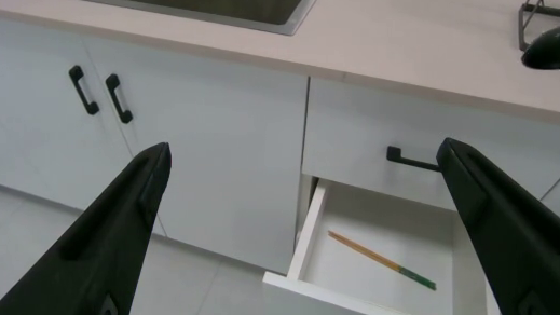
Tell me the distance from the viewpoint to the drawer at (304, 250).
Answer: 59.8 centimeters
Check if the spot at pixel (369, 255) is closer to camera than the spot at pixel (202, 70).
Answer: no
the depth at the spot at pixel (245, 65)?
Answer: 53.3 centimeters
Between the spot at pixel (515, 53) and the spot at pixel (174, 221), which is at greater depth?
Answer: the spot at pixel (174, 221)
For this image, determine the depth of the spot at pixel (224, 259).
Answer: 108.1 centimeters
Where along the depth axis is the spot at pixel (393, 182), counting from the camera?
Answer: 60.8 centimeters
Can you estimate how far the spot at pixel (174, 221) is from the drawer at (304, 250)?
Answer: 47.1 centimeters
